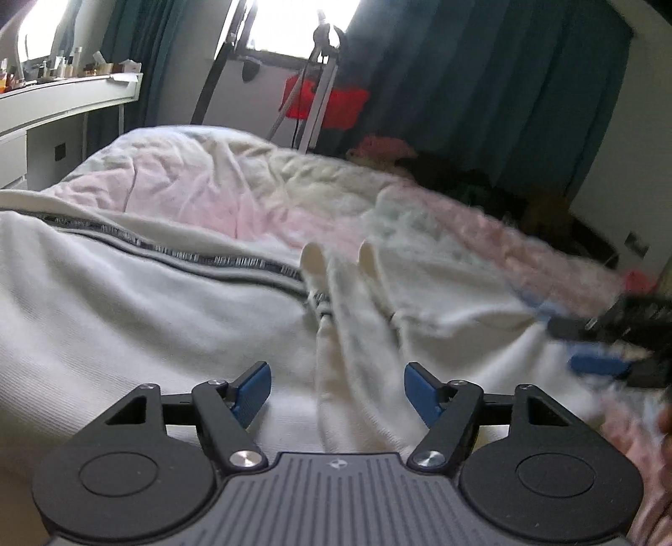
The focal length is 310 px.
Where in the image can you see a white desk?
(63,105)

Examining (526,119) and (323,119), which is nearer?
(323,119)

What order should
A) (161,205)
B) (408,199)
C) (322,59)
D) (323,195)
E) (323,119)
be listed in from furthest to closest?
(323,119) → (322,59) → (408,199) → (323,195) → (161,205)

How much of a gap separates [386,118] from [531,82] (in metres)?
0.955

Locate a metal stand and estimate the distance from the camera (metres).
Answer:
[323, 85], 0.983 metres

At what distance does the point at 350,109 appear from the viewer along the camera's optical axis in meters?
1.145

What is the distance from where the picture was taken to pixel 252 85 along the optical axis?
140.5cm

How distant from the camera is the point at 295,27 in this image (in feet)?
4.234

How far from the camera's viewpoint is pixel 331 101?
1.110 m

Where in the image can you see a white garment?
(126, 328)

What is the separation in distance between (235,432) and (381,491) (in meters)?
0.040

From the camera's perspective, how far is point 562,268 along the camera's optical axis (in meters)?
0.513

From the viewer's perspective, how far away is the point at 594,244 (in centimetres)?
140.5

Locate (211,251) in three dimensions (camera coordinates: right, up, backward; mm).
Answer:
(-116, 36, -267)

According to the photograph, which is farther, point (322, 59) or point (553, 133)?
point (553, 133)

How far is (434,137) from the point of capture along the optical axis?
1.489 m

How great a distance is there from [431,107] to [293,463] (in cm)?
174.1

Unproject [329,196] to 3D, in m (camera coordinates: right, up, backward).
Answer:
(-0.018, 0.154, -0.498)

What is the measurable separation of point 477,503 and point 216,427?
0.210 feet

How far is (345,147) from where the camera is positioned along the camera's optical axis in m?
1.462
